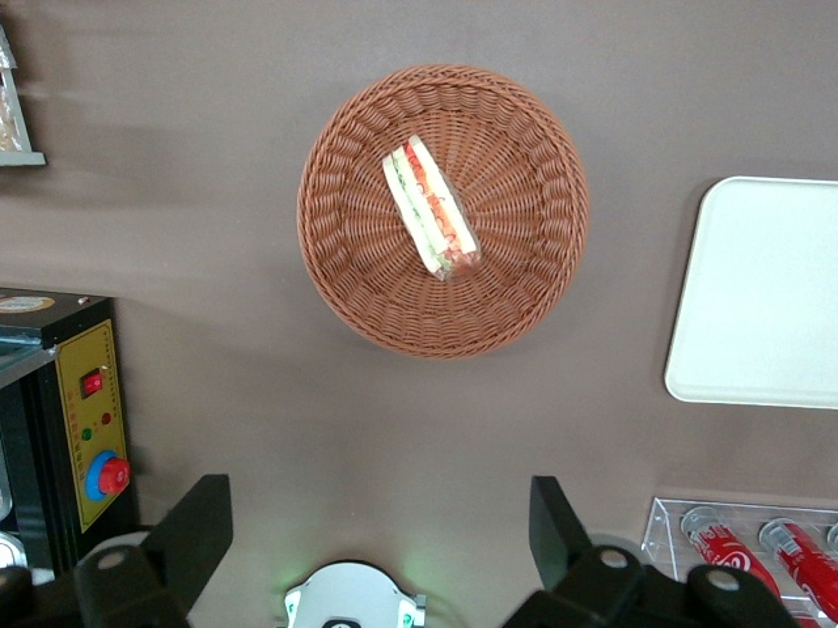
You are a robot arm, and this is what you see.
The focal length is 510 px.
The sandwich is positioned to the gripper's right.
The side offset from the fingertips to the basket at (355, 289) works out to 2.3 inches left.
The approach depth from the fingertips to the sandwich is about 12.7 inches.
The gripper's vertical error to the sandwich, expressed in its own frame, is 4.1 inches up.
To aim directly at the basket, the end effector must shift, in its own camera frame, up.
In the gripper's forward direction, the gap from the tips to the basket measures 16.0 inches.
